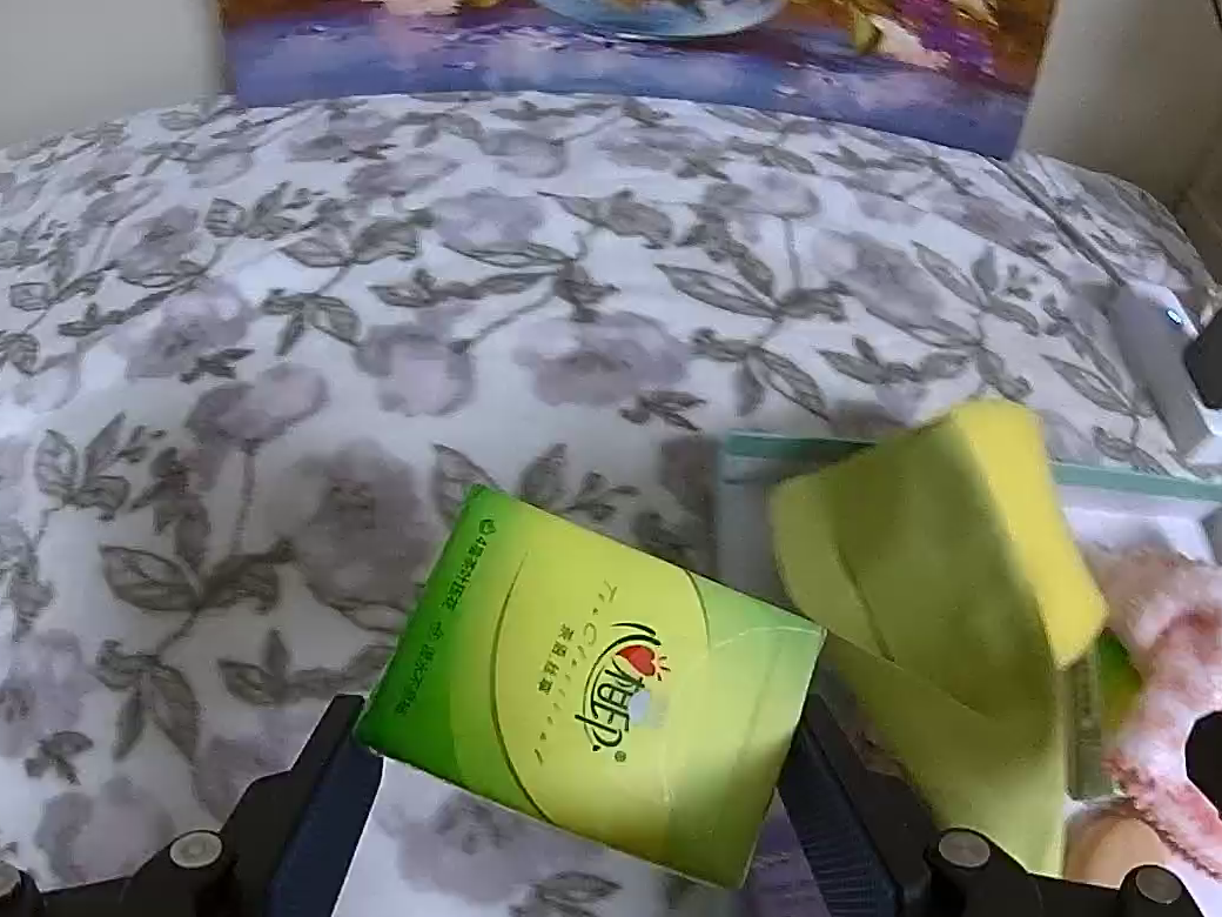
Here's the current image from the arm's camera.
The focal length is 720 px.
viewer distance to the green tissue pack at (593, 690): 10 cm
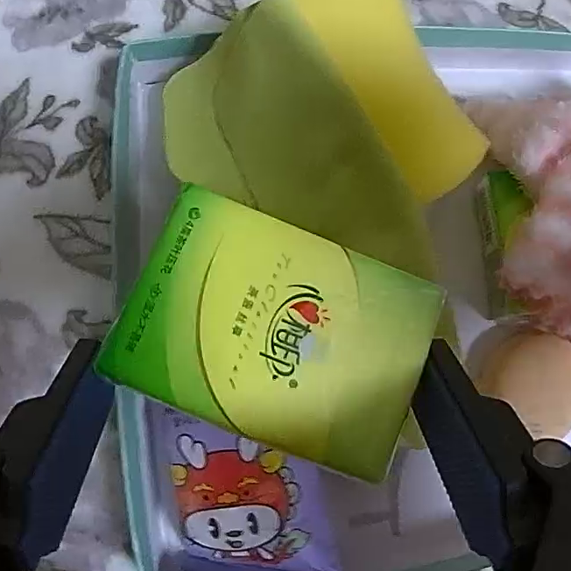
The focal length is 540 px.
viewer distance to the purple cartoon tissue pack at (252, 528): 15 cm
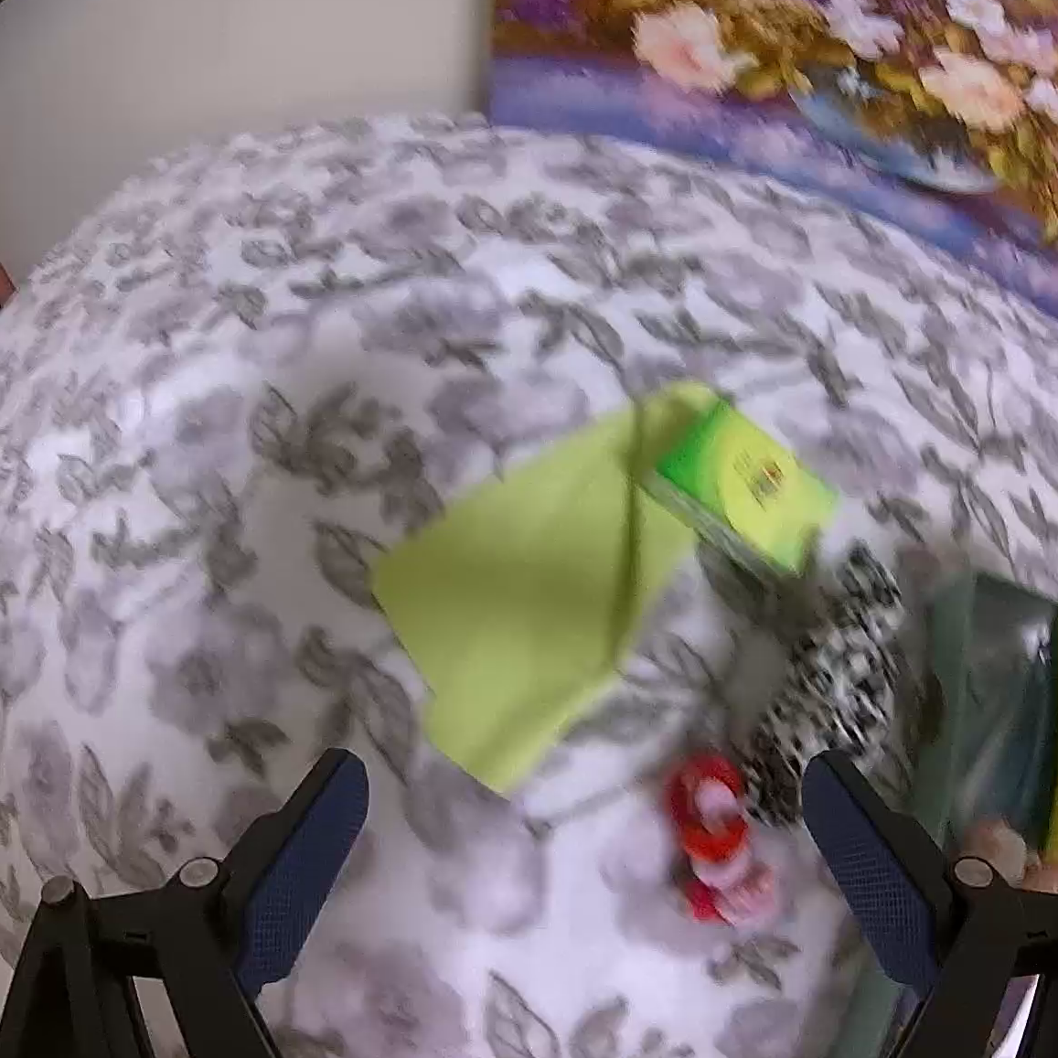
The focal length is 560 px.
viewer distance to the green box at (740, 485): 19 cm
